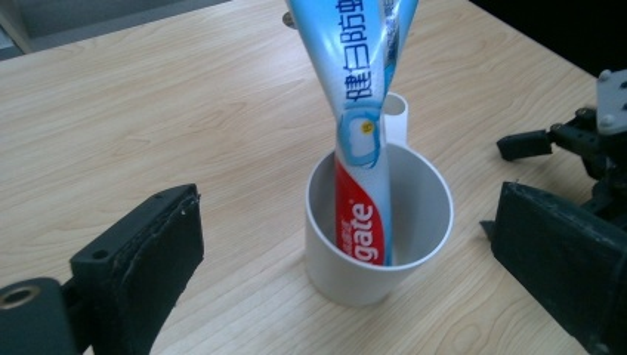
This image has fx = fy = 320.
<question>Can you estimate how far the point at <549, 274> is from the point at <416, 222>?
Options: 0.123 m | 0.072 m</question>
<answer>0.123 m</answer>
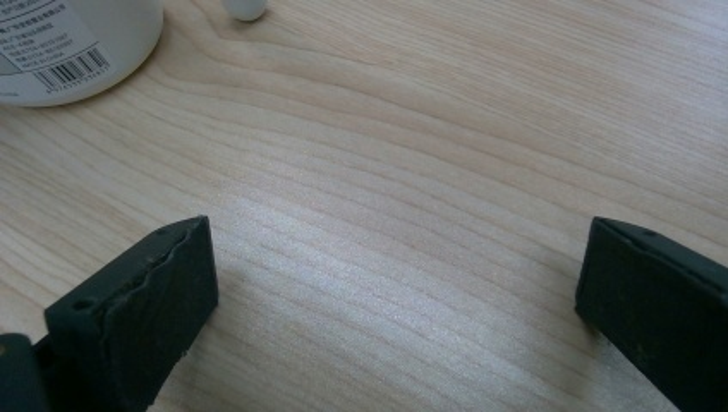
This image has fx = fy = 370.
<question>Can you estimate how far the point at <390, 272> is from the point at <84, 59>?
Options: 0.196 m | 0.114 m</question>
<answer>0.114 m</answer>
